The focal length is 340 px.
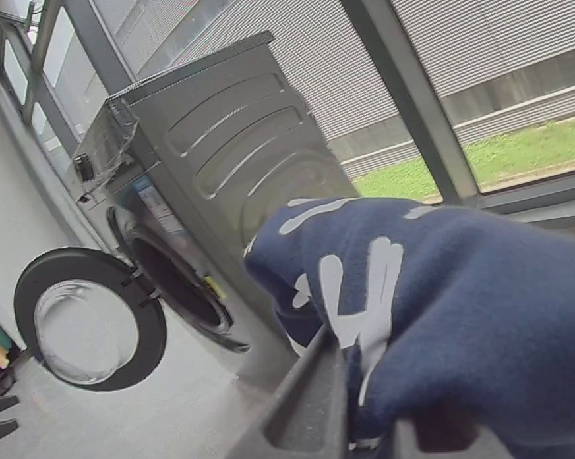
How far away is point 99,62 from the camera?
66.00 inches

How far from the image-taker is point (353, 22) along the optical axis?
771mm

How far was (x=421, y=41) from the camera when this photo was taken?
2.747 ft

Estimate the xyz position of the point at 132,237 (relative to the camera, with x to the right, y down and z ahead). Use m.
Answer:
(-0.363, 0.029, 0.803)

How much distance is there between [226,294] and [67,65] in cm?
259.3

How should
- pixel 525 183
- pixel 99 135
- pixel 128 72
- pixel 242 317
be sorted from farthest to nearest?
pixel 128 72, pixel 525 183, pixel 242 317, pixel 99 135

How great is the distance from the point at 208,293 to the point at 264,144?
31.9 centimetres

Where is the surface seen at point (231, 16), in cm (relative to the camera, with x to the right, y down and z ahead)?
(-24.4, -78.9, 114.3)

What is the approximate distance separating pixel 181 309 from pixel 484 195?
1023mm

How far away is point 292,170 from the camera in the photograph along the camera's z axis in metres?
0.70

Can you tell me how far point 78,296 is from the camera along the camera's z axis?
912mm

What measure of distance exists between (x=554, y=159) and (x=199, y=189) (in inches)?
39.85

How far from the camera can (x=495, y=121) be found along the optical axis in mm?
874

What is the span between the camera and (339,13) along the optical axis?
897mm

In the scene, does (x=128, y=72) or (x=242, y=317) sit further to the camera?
(x=128, y=72)

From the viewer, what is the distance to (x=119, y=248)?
0.96 m

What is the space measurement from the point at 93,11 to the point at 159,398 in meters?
1.97

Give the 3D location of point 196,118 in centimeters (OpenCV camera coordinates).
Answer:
(-16.0, -18.3, 56.6)

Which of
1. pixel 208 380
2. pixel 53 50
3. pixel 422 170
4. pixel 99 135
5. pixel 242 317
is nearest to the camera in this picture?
pixel 99 135

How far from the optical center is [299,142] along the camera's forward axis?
714 millimetres

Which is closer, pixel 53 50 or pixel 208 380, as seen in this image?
pixel 208 380

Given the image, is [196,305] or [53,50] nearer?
[196,305]

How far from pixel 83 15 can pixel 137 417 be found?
6.529ft
